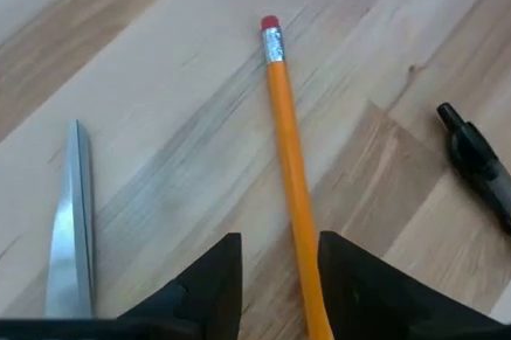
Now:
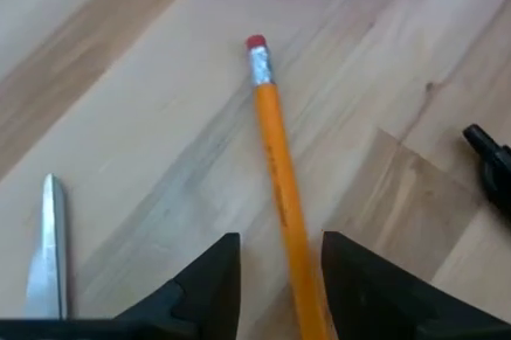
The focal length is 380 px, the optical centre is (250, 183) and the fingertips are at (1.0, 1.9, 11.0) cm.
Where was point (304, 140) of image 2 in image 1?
[307, 106]
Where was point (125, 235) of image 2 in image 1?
[146, 177]
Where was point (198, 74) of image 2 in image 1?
[215, 40]
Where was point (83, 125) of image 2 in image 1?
[105, 75]
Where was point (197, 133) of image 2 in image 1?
[213, 93]
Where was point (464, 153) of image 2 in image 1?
[436, 126]
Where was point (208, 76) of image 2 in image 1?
[224, 43]
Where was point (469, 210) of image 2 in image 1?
[437, 172]
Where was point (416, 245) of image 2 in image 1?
[394, 198]
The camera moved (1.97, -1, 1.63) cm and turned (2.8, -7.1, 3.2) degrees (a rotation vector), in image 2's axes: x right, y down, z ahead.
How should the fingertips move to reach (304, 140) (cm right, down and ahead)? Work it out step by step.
In image 1: (307, 106)
Lens distortion: small
Without the rotation = (307, 106) rotated by (-2.8, 7.1, -3.2) degrees = (352, 119)
Disparity in x = 352 - 304 = 48 px
Pixels from centre = 352 - 250 = 102 px
Depth = (focal length · move right - pixels from centre · move ahead) / disparity = (380 · 1.97 - 102 · 1.63) / 48 = (748.6 - 166.26) / 48 = 582.34 / 48 = 12.1 cm
Right of the camera = (x - centre x) · depth / focal length = (304 - 250) · 12.1 / 380 = 1.7 cm
Down from the camera = (y - centre y) · depth / focal length = (140 - 183) · 12.1 / 380 = -1.4 cm
Offset = (right, down, depth) - fingertips = (1.7, -1.4, 12.1) - (1.0, 1.9, 11.0) = (0.7, -3.3, 1.1) cm
If I closed now, would that point be between the fingertips? no
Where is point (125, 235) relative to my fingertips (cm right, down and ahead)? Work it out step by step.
In image 1: (146, 177)
Lens distortion: small
Without the rotation = (146, 177) rotated by (-2.8, 7.1, -3.2) degrees = (195, 200)
Disparity in x = 195 - 125 = 70 px
Pixels from centre = 195 - 250 = -55 px
Depth = (focal length · move right - pixels from centre · move ahead) / disparity = (380 · 1.97 - (-55) · 1.63) / 70 = (748.6 - (-89.65)) / 70 = 838.25 / 70 = 12.0 cm
Right of the camera = (x - centre x) · depth / focal length = (125 - 250) · 12.0 / 380 = -3.9 cm
Down from the camera = (y - centre y) · depth / focal length = (235 - 183) · 12.0 / 380 = 1.6 cm
Offset = (right, down, depth) - fingertips = (-3.9, 1.6, 12.0) - (1.0, 1.9, 11.0) = (-4.9, -0.3, 1.0) cm
If I closed now, would that point be between the fingertips? maybe
